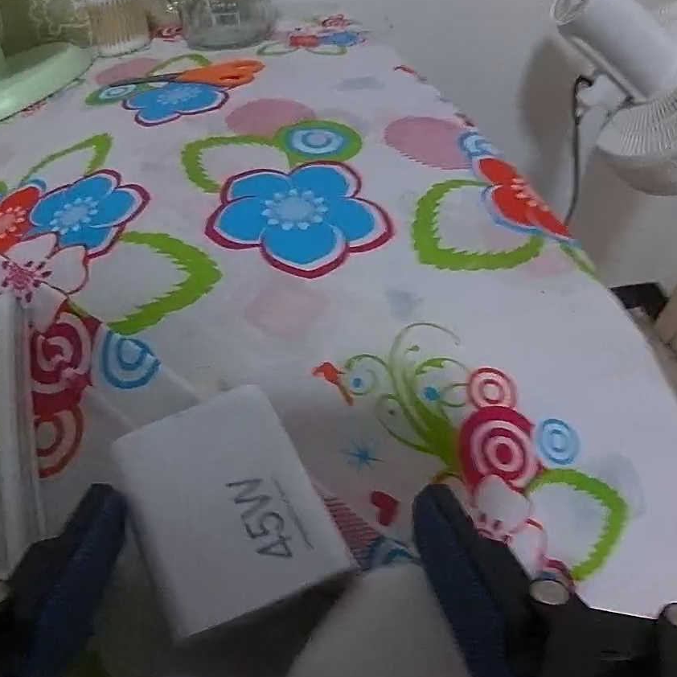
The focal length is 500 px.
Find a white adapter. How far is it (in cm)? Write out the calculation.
Pixel: (234, 531)
Opposite edges: (139, 544), (307, 474)
Size in the image = √((307 - 139)² + (544 - 474)²) = 182 px
Actual size ≈ 4.3 cm
Distance from the camera = focal length · actual size / size in the image = 500 · 4.3 / 182 = 11.8 cm
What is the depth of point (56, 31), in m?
0.429
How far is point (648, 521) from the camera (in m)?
0.116
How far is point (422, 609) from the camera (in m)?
0.100
